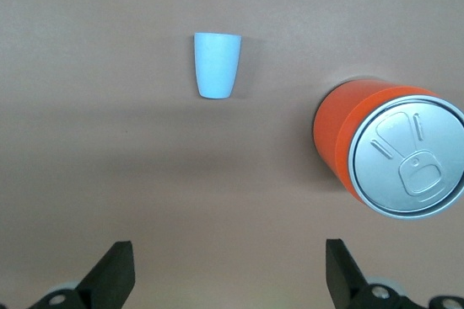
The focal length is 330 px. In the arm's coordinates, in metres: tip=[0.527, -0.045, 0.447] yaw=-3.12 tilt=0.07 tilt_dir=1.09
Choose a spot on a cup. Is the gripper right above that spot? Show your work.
Cup: pixel (217, 49)
Going straight down, the gripper lands at: (251, 114)
Offset right in the picture ≈ -0.052 m
Offset up in the picture ≈ 0.116 m
Picture right, in the arm's axes = (cos(yaw), sin(yaw)) = (cos(-3.12), sin(-3.12)) = (-1.000, -0.022)
Picture up, in the arm's axes = (-sin(yaw), cos(yaw)) = (0.022, -1.000)
Move = offset right · picture right + offset up · picture up = -0.052 · (-1.000, -0.022) + 0.116 · (0.022, -1.000) = (0.055, -0.115) m
Goal = tip + move = (0.527, -0.045) + (0.055, -0.115) = (0.582, -0.160) m
Length of the move = √(0.055² + (-0.115)²) = 0.127 m
Lined up (within 0.02 m)? 0.127 ≥ 0.02, so no
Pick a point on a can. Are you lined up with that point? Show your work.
Can: pixel (400, 147)
Going straight down, the gripper lands at: (251, 114)
Offset right in the picture ≈ 0.191 m
Offset up in the picture ≈ -0.015 m
Picture right, in the arm's axes = (cos(yaw), sin(yaw)) = (cos(-3.12), sin(-3.12)) = (-1.000, -0.022)
Picture up, in the arm's axes = (-sin(yaw), cos(yaw)) = (0.022, -1.000)
Move = offset right · picture right + offset up · picture up = 0.191 · (-1.000, -0.022) + (-0.015) · (0.022, -1.000) = (-0.191, 0.011) m
Goal = tip + move = (0.527, -0.045) + (-0.191, 0.011) = (0.336, -0.034) m
Length of the move = √((-0.191)² + 0.011²) = 0.191 m
Lined up (within 0.02 m)? 0.191 ≥ 0.02, so no
